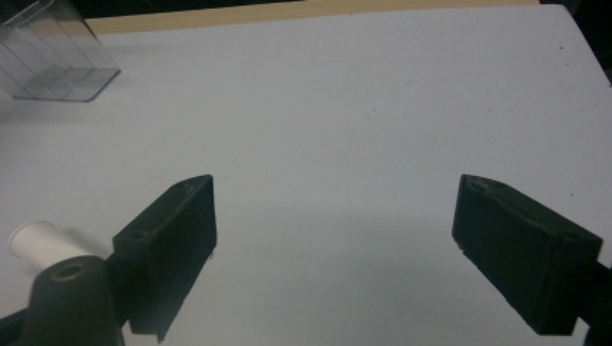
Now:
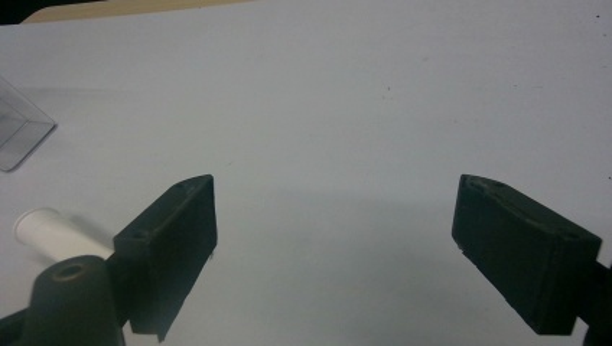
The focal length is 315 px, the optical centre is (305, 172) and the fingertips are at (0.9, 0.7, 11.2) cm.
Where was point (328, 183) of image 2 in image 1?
[322, 198]
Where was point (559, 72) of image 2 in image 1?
[529, 97]
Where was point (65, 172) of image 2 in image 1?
[60, 185]
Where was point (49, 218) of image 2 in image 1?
[45, 231]
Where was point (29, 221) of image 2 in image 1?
[24, 234]
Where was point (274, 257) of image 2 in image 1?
[272, 265]
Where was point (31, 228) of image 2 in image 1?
[26, 241]
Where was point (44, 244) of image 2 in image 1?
[38, 257]
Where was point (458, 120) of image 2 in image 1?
[441, 140]
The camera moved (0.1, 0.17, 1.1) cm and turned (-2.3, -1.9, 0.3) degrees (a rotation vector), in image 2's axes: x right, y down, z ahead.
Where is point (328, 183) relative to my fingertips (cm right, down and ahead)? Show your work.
Match in image 1: (322, 198)
Lens distortion: small
Corrected for the turn = (322, 198) rotated by (2.3, 1.9, -0.3) degrees = (333, 185)
Parallax in x = 333 - 328 = 5 px, too small to triangulate
Depth by eye ~ 19.5 cm
Right of the camera = (x - centre x) * depth / focal length = (328 - 305) * 19.5 / 315 = 1.4 cm
Down from the camera = (y - centre y) * depth / focal length = (183 - 172) * 19.5 / 315 = 0.7 cm
From the fingertips = (right, down, depth) - fingertips = (1.4, 0.7, 19.5) - (0.9, 0.7, 11.2) = (0.5, 0.0, 8.3) cm
Would closing now pinch that exact spot? no
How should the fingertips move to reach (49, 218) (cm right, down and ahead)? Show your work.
Match in image 1: (45, 231)
Lens distortion: small
Corrected for the turn = (45, 231) rotated by (2.3, 1.9, -0.3) degrees = (64, 218)
Parallax in x = 64 - 49 = 15 px
Pixels from centre = 64 - 305 = -241 px
Depth = (focal length * move right - pixels from centre * move ahead) / parallax = (315 * 0.1 - (-241) * 1.1) / 15 = (31.5 - (-265.1)) / 15 = 296.6 / 15 = 19.8 cm
Right of the camera ~ -16.3 cm
Down from the camera ~ 2.9 cm
From the fingertips = (right, down, depth) - fingertips = (-16.3, 2.9, 19.8) - (0.9, 0.7, 11.2) = (-17.2, 2.2, 8.6) cm
Would closing now pinch that exact spot? no
